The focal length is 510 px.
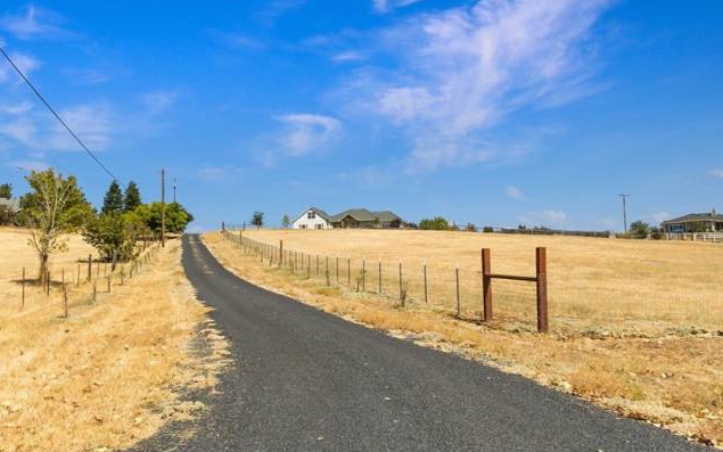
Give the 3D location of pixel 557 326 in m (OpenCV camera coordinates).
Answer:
(6.20, 3.20, 16.64)

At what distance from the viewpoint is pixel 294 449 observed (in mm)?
6388

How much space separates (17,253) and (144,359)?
57.7 metres

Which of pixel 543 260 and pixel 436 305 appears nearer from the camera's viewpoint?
pixel 543 260

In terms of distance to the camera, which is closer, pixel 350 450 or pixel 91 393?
pixel 350 450

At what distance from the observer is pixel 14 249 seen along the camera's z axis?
60585 millimetres

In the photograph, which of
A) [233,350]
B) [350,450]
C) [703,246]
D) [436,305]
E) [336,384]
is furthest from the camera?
[703,246]

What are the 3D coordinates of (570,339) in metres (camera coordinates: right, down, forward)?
(5.80, 3.18, 14.58)

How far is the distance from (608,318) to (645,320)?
1087mm

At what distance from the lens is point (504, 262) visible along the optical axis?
155 feet

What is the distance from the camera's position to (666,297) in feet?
77.9

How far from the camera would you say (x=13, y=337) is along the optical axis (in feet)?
50.2

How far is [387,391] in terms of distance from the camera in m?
8.94

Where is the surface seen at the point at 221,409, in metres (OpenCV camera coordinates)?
(-2.22, 2.90, 7.96)

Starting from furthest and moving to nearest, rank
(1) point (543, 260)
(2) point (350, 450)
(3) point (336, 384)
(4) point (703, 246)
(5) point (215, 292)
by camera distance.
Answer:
1. (4) point (703, 246)
2. (5) point (215, 292)
3. (1) point (543, 260)
4. (3) point (336, 384)
5. (2) point (350, 450)

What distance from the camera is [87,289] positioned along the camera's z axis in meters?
29.6

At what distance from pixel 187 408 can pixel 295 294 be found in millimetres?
18016

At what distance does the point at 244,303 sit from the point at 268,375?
12.6m

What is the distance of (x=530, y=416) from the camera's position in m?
7.70

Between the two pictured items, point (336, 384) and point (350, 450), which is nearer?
point (350, 450)

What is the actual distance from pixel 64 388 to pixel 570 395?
9.20m

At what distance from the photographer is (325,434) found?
22.6 feet

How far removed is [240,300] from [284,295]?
3.06 meters
